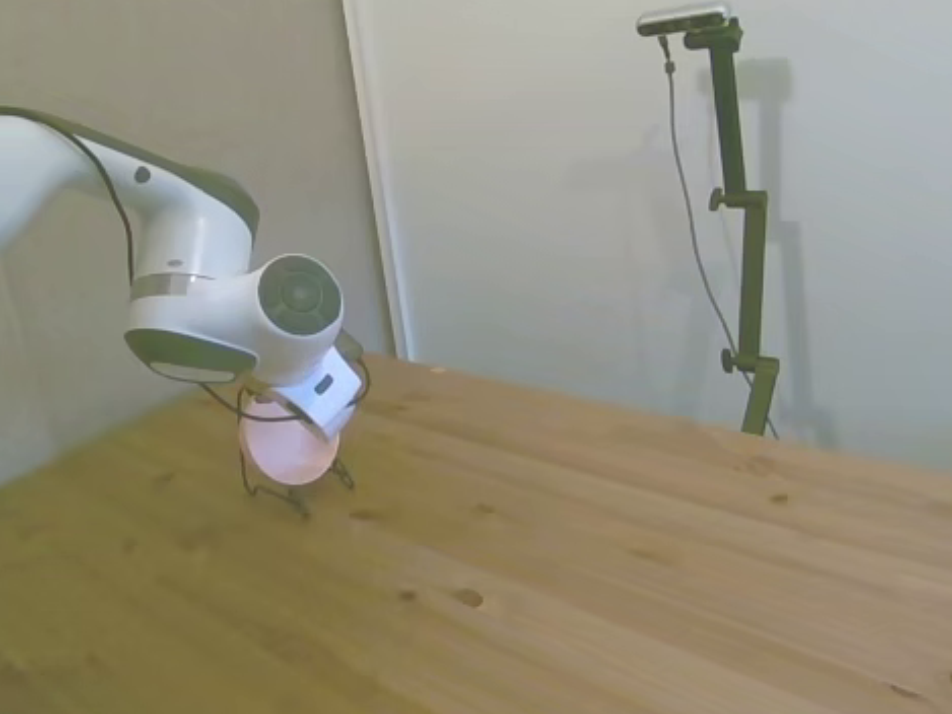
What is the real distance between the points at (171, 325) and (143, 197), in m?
0.110
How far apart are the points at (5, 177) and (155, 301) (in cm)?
16.7
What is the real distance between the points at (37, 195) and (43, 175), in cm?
1.5
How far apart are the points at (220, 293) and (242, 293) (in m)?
0.019
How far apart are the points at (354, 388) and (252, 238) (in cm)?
18.1
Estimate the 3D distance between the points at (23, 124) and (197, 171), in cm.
16.0
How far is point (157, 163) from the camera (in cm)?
65.1
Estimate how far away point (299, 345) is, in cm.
64.6
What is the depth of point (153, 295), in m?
0.645
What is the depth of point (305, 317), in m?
0.635
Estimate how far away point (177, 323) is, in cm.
63.5
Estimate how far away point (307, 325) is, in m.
0.635
